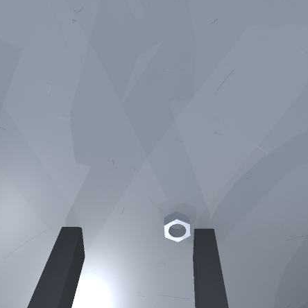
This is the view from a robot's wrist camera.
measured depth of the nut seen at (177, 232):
17 cm
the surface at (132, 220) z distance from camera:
17 cm
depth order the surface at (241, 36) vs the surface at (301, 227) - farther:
The surface at (301, 227)
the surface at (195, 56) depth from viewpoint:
14 cm
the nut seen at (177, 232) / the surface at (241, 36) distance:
8 cm
